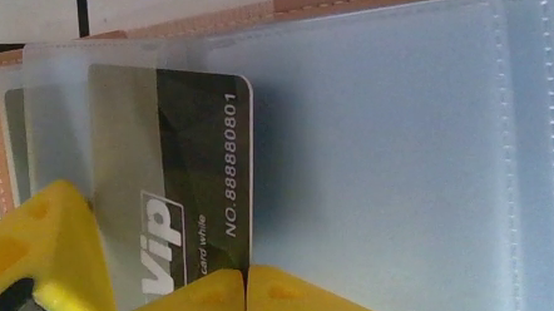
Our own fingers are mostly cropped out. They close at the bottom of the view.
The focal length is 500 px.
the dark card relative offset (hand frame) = 1 cm left, then 2 cm up, then 1 cm forward
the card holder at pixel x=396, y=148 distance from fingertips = 4 cm
